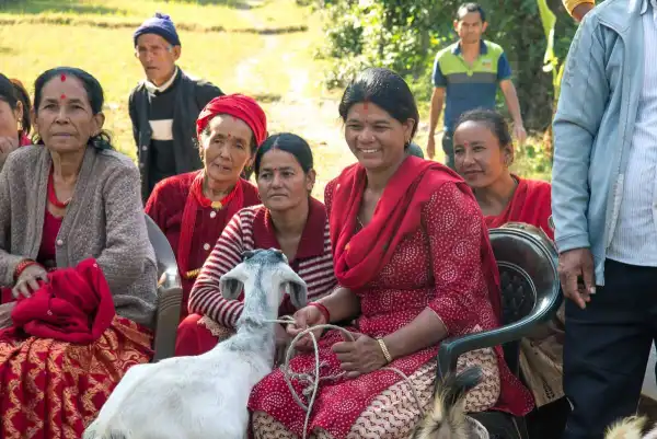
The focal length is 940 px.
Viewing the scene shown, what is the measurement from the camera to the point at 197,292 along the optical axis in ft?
12.7

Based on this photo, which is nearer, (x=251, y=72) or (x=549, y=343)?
(x=549, y=343)

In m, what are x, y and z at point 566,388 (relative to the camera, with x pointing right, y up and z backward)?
(0.82, -0.58, -3.22)

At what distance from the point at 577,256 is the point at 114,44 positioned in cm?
1577

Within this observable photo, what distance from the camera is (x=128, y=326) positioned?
3.80m

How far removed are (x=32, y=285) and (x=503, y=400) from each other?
189cm

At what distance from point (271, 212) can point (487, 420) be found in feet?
4.14

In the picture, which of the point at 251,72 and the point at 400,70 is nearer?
the point at 400,70

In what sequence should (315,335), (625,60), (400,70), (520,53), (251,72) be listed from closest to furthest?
(625,60), (315,335), (520,53), (400,70), (251,72)

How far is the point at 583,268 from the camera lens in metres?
3.06

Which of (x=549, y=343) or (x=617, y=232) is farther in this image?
(x=549, y=343)

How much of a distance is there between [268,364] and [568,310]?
1092mm

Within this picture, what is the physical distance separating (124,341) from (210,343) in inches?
13.9

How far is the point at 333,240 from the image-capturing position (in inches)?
145

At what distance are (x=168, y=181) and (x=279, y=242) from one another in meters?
1.07

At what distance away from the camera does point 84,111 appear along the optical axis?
3.95m

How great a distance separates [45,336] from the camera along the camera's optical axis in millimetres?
3586

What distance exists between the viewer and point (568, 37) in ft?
36.3

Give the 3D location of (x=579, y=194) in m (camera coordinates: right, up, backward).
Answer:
(0.82, 0.08, -3.06)

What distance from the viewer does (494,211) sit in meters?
4.57

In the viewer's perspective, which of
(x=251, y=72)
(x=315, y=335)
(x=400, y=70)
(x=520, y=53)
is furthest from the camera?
(x=251, y=72)

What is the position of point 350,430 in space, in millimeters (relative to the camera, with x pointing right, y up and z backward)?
(72, -680, -3016)

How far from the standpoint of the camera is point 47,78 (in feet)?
12.9
